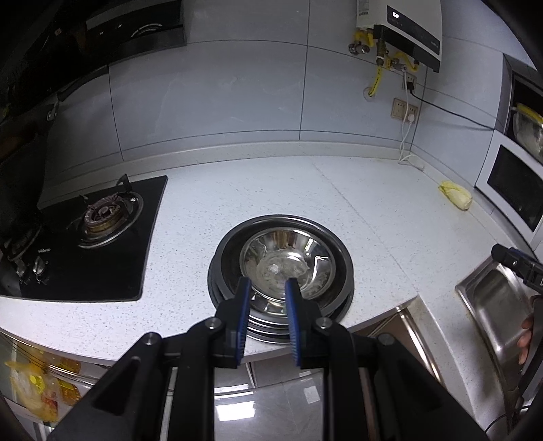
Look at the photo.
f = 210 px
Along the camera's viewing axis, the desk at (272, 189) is 50.1 cm out.
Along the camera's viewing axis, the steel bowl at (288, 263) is 31.6 cm out.
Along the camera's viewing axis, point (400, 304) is 27.2 cm out.
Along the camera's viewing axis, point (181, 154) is 57.3 cm out.
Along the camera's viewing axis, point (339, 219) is 42.3 cm out.
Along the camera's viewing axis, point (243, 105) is 54.0 cm out.
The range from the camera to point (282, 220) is 33.2 cm.
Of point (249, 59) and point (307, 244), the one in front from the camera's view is point (307, 244).
